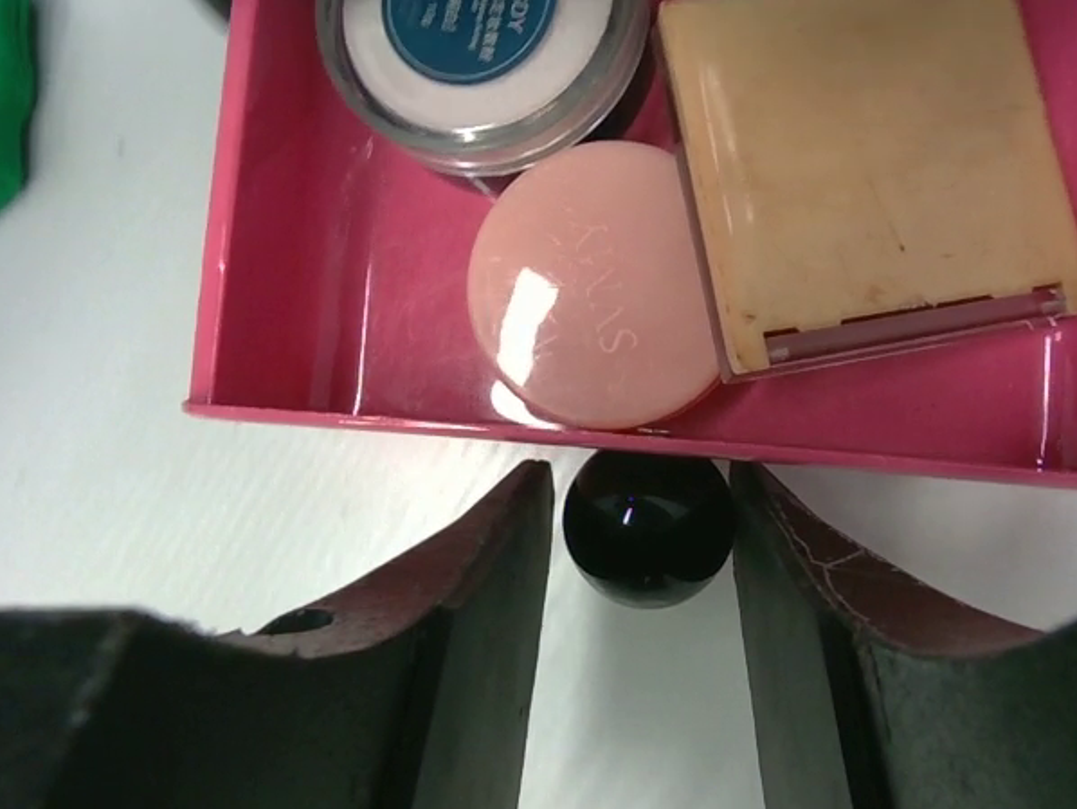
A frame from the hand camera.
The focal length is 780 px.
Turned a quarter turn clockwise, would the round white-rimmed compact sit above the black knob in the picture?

Yes

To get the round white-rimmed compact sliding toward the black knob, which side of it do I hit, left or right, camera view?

Left

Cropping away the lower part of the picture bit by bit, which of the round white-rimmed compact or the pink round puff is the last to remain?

The round white-rimmed compact

